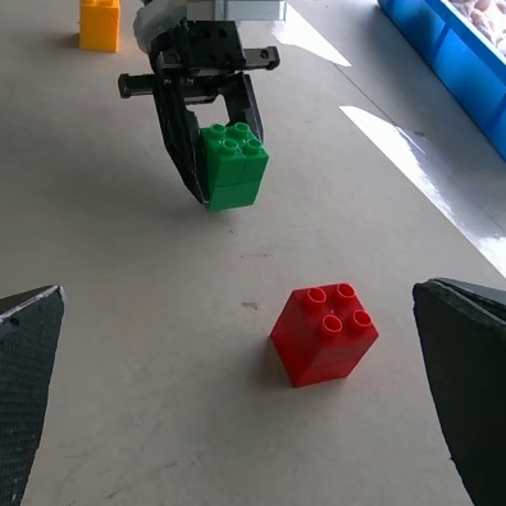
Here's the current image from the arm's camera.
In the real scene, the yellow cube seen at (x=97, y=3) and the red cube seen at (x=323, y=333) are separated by 30 centimeters, point to point.
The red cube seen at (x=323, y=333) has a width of 5 centimeters.
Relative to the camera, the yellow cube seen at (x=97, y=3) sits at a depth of 37 centimeters.
